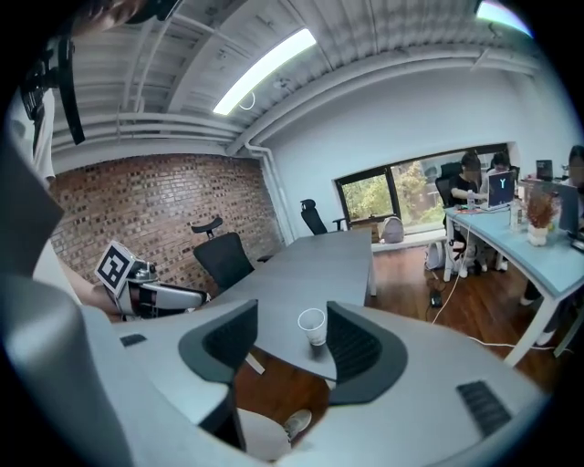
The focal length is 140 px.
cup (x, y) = column 313, row 325
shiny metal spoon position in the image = shiny metal spoon not found
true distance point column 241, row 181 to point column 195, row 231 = 1.45 meters
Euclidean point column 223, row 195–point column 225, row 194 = 0.06 meters
